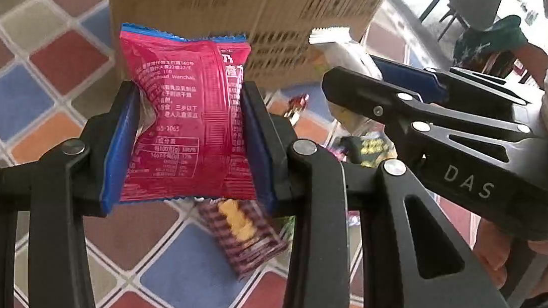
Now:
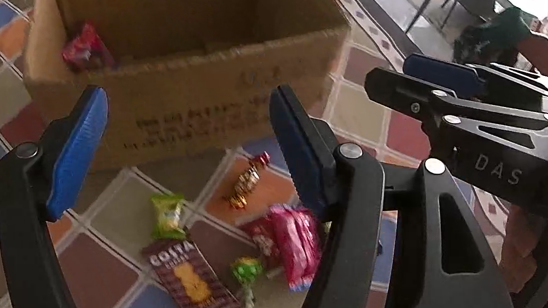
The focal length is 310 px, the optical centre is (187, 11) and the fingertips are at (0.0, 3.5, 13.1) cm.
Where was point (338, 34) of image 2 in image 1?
out of view
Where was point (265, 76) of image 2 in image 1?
[327, 4]
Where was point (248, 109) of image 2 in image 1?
[303, 42]
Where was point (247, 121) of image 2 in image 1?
[296, 58]
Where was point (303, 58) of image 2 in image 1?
out of view
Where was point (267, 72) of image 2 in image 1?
[330, 0]
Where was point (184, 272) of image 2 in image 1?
[229, 208]
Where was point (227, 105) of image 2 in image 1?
[288, 33]
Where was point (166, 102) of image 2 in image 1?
[244, 16]
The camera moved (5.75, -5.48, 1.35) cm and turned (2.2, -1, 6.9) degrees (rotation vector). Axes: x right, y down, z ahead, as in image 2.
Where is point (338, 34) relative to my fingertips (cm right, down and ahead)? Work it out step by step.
In image 1: out of view, so can't triangulate
Depth by eye ≈ 20.2 cm
Right of the camera ≈ 10.8 cm
Down from the camera ≈ 1.7 cm
From the fingertips = (right, down, depth) − fingertips = (10.8, 1.7, 20.2) − (0.0, 3.5, 13.1) = (10.8, -1.8, 7.1) cm
Would closing now pinch that exact spot? no
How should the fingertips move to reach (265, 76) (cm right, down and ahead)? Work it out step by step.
In image 1: (327, 4)
Lens distortion: small
Without the rotation = (327, 4) rotated by (-2.2, 1, -6.9) degrees = (332, -1)
Parallax in y = -1 − 76 = -77 px
Pixels from centre = -1 − 11 = -12 px
Depth = (focal length × move down − pixels from centre × move ahead) / parallax = (310 × (-5.48) − (-12) × 1.35) / (-77) = (-1698.8 − (-16.2)) / (-77) = -1682.6 / (-77) = 21.9 cm
Right of the camera ≈ 5.7 cm
Down from the camera ≈ 4.8 cm
From the fingertips = (right, down, depth) − fingertips = (5.7, 4.8, 21.9) − (0.0, 3.5, 13.1) = (5.7, 1.3, 8.8) cm
Would closing now pinch that exact spot? no
